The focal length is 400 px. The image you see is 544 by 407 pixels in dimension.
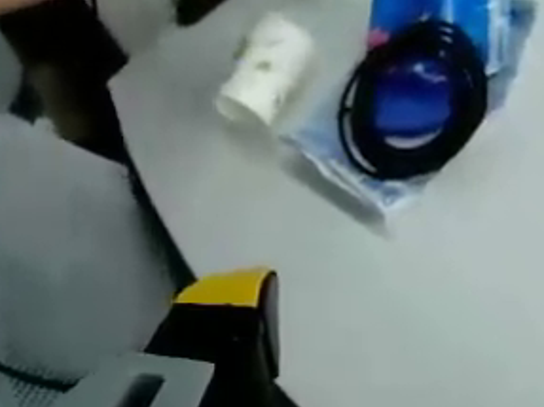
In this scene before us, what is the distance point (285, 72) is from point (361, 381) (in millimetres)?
230

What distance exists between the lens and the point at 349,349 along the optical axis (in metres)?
0.222

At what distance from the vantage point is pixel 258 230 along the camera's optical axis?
11.61 inches

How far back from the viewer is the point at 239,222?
1.006ft

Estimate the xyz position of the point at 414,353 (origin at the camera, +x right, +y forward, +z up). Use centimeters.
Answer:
(6.9, 20.3, -8.6)

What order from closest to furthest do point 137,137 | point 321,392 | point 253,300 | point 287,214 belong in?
point 253,300 < point 321,392 < point 287,214 < point 137,137

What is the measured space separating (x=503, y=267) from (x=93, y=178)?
366 millimetres

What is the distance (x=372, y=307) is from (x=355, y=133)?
11.9 cm

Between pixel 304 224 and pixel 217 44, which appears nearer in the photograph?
pixel 304 224

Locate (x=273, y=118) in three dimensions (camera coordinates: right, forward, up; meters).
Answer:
(0.001, 0.342, 0.072)

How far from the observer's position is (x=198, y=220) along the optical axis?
1.076 feet

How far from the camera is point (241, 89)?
0.305m

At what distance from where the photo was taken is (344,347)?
0.737 feet

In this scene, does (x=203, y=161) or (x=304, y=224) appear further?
(x=203, y=161)

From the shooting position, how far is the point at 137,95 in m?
0.489

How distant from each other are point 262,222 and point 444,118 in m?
0.149

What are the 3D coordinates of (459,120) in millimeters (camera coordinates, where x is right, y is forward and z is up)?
(116, 226, 50)

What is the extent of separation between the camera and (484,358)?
181 mm

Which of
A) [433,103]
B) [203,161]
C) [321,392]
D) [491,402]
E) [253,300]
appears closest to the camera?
[253,300]

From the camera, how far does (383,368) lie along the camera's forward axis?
20.8 cm

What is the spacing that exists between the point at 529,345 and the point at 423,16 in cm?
23.6

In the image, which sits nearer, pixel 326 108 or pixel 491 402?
pixel 491 402

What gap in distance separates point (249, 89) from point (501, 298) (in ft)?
0.750
